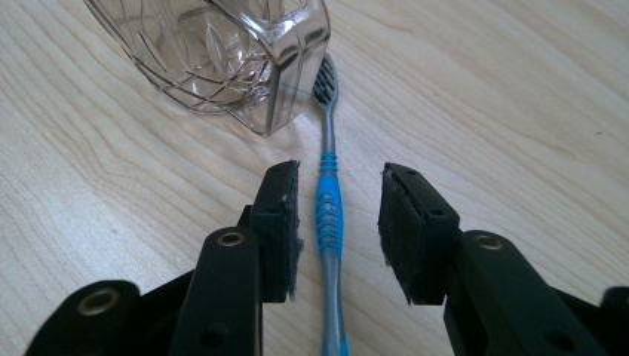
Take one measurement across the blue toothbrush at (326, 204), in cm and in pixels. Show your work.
Physical span ≈ 1.2 cm
Opposite edges: (314, 205), (339, 204)
Span in the image = √((339 − 314)² + (205 − 204)²) = 25 px
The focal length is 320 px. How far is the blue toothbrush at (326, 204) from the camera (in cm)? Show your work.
Depth = focal length × physical span ÷ span in the image = 320 × 1.2 ÷ 25 = 15.4 cm
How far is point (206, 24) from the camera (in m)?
0.104
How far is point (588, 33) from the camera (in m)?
0.201
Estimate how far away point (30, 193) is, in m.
0.148
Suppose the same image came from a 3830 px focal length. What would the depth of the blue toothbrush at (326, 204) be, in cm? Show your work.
Depth = focal length × physical span ÷ span in the image = 3830 × 1.2 ÷ 25 = 183.8 cm
